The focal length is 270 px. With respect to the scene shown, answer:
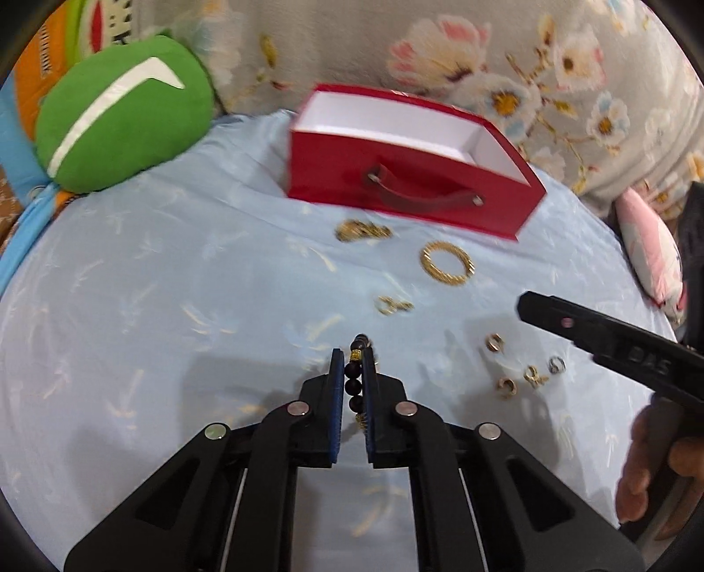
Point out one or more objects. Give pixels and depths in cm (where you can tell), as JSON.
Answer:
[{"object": "gold chain bracelet", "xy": [447, 263]}, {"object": "pale blue sheet", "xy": [154, 308], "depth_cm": 18.1}, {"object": "green cushion", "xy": [118, 115]}, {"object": "red box", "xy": [408, 175], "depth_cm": 27.7}, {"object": "dark beaded bracelet", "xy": [353, 374]}]

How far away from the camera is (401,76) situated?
0.40 m

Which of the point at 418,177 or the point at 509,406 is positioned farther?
the point at 418,177

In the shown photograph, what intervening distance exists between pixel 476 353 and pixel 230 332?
0.20 metres

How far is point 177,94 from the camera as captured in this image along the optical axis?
11.91 inches

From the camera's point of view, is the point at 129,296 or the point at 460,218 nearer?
the point at 129,296

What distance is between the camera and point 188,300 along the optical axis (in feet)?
0.63

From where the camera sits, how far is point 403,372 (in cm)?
18.9

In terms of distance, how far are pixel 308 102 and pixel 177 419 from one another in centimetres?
39.6

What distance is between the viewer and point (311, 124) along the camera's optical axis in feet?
1.27

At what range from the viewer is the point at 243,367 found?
16.9 cm

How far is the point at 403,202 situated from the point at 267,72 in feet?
1.28

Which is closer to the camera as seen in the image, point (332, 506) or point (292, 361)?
point (332, 506)

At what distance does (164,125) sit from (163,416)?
431mm

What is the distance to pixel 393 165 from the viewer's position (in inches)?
10.51

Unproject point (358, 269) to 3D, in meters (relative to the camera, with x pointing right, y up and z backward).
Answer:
(0.006, 0.015, -0.247)

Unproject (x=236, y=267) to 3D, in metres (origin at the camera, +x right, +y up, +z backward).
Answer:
(-0.102, 0.016, -0.225)

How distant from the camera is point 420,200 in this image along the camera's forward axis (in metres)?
0.26
